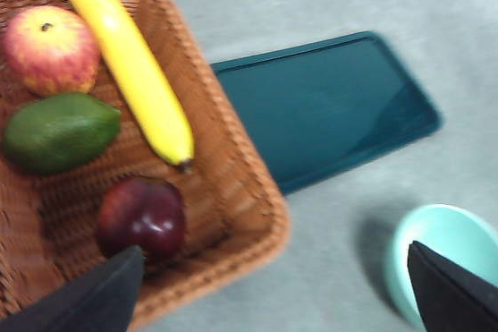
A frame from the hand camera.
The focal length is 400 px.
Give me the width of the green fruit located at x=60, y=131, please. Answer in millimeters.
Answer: Close to 56 mm.
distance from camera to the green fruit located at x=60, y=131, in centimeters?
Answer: 30.1 cm.
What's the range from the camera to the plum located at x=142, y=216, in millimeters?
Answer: Approximately 285 mm.
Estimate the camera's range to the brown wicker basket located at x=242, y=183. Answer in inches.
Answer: It's about 13.2 in away.
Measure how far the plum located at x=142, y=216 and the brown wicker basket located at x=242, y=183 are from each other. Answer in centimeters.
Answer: Close to 8.5 cm.
